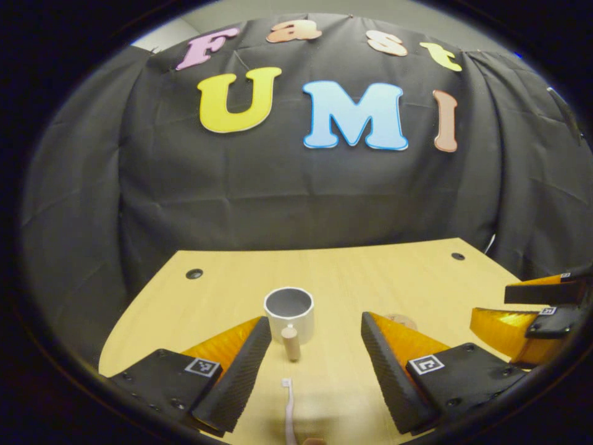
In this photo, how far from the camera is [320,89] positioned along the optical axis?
524mm

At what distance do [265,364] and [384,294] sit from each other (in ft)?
1.057

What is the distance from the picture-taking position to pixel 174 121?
55.8 cm

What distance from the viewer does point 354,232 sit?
0.719 metres

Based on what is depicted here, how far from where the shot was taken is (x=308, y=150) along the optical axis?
0.619m

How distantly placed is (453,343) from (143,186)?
1.148 m

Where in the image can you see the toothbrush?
[289, 423]

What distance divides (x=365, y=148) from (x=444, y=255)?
0.506 metres

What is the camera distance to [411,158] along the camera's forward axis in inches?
24.29

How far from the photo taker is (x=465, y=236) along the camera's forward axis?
641mm

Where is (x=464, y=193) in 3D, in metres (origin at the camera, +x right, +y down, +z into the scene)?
(0.677, -0.144, 0.577)

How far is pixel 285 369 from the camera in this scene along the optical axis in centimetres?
24.0

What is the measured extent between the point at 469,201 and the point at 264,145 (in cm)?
84.6

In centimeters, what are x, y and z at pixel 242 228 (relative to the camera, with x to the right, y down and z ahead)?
(-20.1, 2.6, 71.4)

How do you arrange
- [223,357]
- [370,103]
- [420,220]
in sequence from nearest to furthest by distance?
1. [223,357]
2. [370,103]
3. [420,220]

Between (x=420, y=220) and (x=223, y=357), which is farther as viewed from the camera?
(x=420, y=220)

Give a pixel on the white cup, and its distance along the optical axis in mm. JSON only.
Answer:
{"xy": [289, 308], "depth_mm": 348}

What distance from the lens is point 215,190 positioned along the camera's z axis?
0.666m

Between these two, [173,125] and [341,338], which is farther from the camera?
[173,125]
